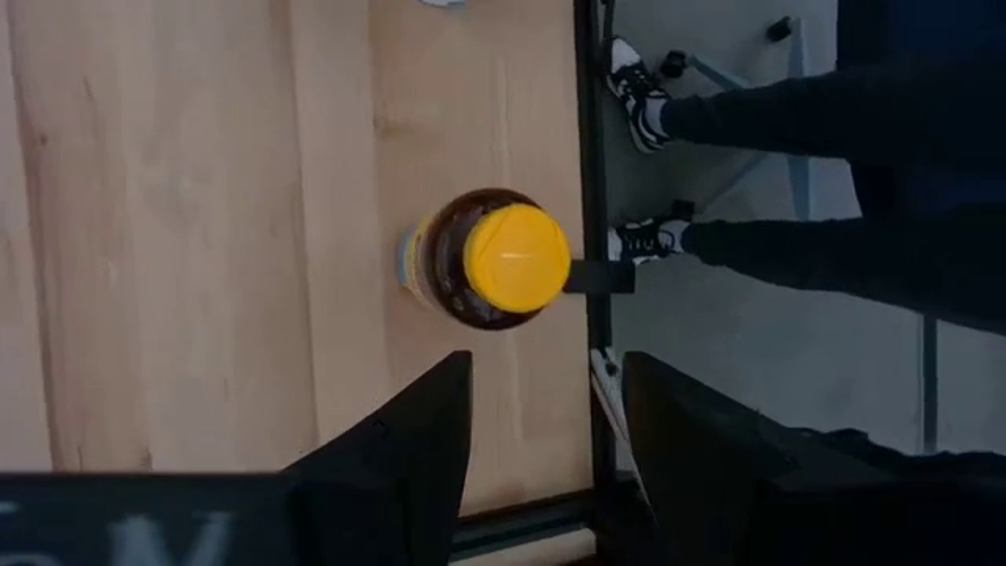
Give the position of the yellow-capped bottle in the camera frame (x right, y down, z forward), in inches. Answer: (-0.4, -0.5, 8.7)
